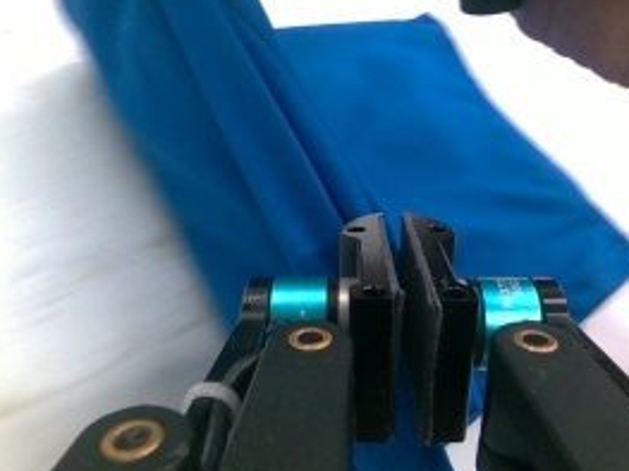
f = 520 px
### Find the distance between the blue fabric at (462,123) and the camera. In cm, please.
Roughly 29.7 centimeters from the viewpoint.

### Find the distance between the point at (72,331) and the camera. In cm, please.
Roughly 15.9 centimeters from the viewpoint.

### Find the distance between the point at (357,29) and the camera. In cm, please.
Roughly 31.3 centimeters from the viewpoint.

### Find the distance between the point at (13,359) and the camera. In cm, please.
Roughly 14.9 centimeters from the viewpoint.

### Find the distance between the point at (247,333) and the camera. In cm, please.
Roughly 8.5 centimeters from the viewpoint.

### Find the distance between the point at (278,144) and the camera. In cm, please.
Roughly 13.4 centimeters from the viewpoint.

